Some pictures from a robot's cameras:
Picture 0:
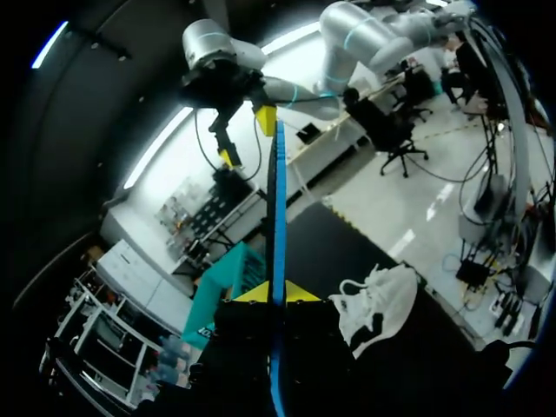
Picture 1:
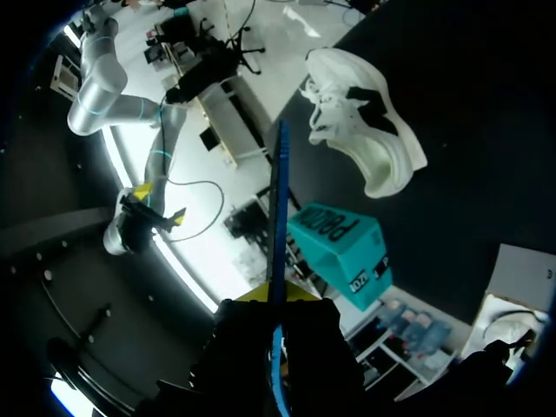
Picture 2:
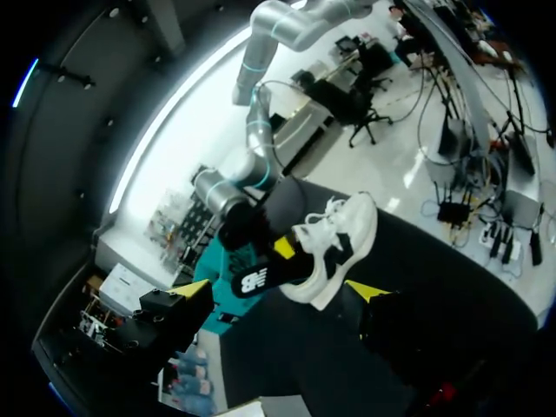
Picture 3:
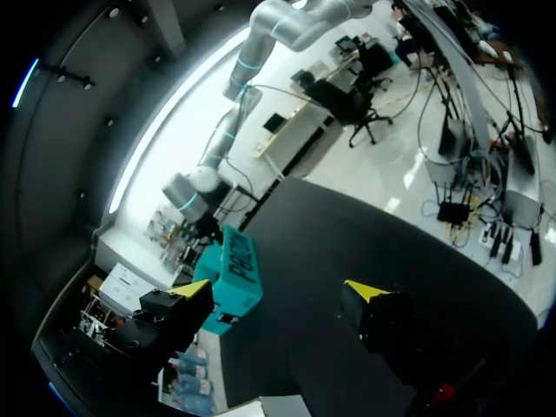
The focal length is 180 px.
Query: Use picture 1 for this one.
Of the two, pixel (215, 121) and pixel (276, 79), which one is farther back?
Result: Pixel (215, 121)
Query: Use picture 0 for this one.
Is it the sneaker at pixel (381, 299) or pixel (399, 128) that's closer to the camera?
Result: The sneaker at pixel (381, 299)
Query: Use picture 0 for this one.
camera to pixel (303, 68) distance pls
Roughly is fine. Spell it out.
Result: Two hundred fifty-two centimetres
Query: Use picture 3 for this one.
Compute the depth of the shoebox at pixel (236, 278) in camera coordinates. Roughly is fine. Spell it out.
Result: Fifty-four centimetres
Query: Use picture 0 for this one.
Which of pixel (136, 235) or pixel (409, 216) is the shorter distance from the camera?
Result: Pixel (409, 216)
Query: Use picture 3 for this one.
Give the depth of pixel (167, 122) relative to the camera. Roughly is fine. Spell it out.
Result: Two hundred fifty-five centimetres
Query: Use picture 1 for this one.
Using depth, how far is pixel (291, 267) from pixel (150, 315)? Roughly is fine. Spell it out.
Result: Two hundred seventy-five centimetres
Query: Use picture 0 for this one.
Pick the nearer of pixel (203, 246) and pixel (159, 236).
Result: Pixel (203, 246)
